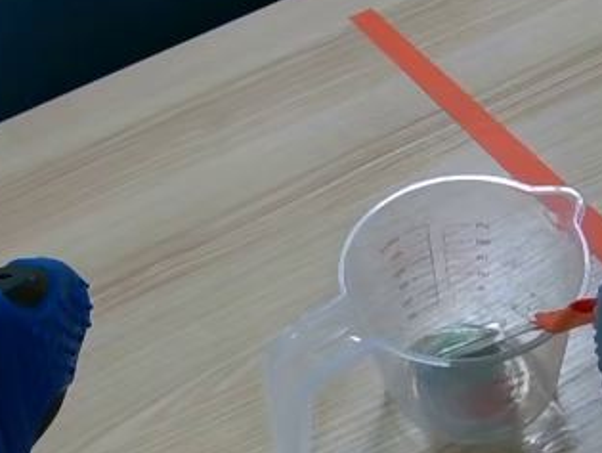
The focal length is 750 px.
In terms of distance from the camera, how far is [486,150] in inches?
17.69

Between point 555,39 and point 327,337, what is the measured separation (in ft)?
1.056

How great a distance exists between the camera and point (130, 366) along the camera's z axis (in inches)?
15.48

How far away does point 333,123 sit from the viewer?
0.497 m

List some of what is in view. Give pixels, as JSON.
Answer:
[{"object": "clear plastic measuring cup", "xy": [457, 291]}]

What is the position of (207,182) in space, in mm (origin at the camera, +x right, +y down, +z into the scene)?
(-60, -28, 482)

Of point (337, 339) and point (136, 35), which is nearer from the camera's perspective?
point (337, 339)

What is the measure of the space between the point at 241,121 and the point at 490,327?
240mm

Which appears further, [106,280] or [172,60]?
[172,60]

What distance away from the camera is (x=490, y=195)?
31.2 centimetres

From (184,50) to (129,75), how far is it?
4.8cm

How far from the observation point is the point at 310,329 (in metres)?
0.285

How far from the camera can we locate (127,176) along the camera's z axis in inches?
19.81

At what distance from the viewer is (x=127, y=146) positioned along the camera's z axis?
0.525 metres

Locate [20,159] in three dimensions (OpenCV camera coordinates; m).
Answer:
(-0.204, -0.048, 0.542)

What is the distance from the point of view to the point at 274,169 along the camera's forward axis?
47.8 cm

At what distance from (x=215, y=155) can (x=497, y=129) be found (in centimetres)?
18.0

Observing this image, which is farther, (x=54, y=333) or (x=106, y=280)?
(x=106, y=280)
